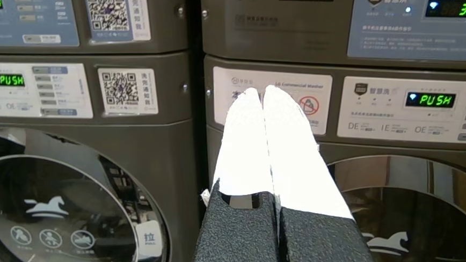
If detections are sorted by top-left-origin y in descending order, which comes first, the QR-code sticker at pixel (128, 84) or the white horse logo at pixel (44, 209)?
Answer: the white horse logo
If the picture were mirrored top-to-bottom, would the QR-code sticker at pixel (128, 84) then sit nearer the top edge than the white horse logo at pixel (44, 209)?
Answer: no
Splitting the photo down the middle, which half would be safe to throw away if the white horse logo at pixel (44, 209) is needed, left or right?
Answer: right
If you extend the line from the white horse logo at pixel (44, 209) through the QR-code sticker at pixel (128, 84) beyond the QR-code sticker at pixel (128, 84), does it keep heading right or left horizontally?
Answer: right
